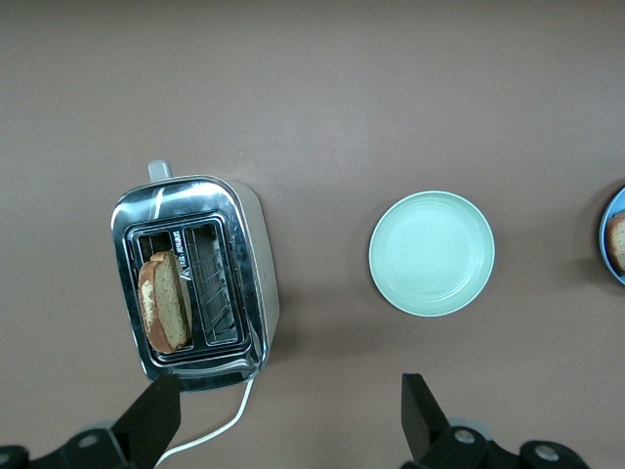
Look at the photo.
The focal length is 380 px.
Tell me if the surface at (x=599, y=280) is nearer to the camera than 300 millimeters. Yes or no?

no

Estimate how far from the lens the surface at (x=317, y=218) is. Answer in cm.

Approximately 60.5 centimeters.

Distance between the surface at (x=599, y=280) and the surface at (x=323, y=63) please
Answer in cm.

Around 57.1 centimeters.

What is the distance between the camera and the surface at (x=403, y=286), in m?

The camera is 0.612 meters from the surface at (x=403, y=286).

